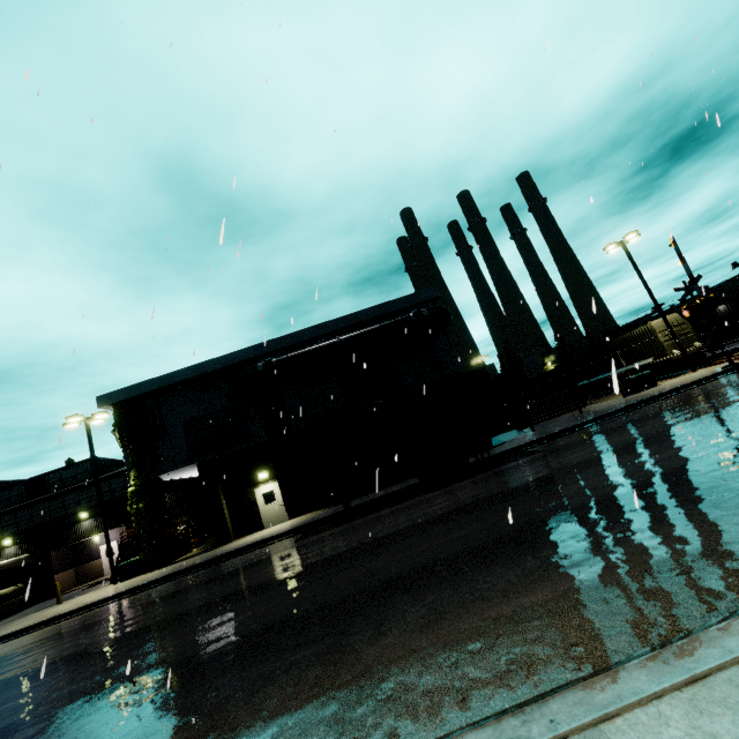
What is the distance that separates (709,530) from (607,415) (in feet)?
51.5

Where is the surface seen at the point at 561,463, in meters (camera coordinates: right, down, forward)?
(6.06, 2.97, 11.65)

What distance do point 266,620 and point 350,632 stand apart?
2.61m

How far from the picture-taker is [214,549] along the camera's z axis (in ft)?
68.3

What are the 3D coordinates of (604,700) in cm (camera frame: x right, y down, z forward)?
(151, 213, 238)

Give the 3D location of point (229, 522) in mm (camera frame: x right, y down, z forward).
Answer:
(-8145, 8883, 21453)

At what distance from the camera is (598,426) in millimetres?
16812

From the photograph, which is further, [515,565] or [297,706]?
[515,565]

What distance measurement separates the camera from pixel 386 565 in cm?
776

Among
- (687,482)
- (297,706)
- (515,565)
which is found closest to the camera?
(297,706)

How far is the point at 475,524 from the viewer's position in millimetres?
8375

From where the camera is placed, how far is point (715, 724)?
6.61 ft

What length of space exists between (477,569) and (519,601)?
55.5 inches

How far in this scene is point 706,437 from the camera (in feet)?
28.8

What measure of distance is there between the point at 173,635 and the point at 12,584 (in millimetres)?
33687

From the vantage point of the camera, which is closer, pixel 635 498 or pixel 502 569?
pixel 635 498

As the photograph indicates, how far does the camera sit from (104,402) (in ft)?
72.7

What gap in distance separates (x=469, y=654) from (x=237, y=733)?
258 centimetres

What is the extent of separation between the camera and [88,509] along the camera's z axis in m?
30.4

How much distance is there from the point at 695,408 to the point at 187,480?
3311cm

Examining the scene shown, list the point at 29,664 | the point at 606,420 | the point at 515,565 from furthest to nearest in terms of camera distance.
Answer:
the point at 606,420, the point at 29,664, the point at 515,565

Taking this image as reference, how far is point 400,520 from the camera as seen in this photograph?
11859 millimetres
